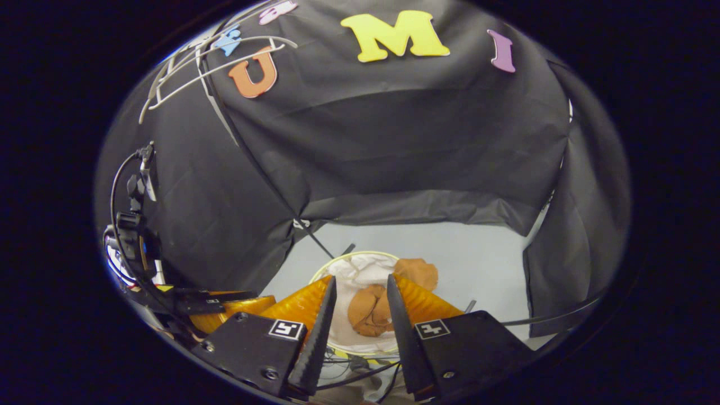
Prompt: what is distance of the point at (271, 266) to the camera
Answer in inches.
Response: 45.9

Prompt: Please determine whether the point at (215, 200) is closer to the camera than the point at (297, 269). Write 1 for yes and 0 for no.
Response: 1

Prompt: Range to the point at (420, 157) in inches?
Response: 31.1

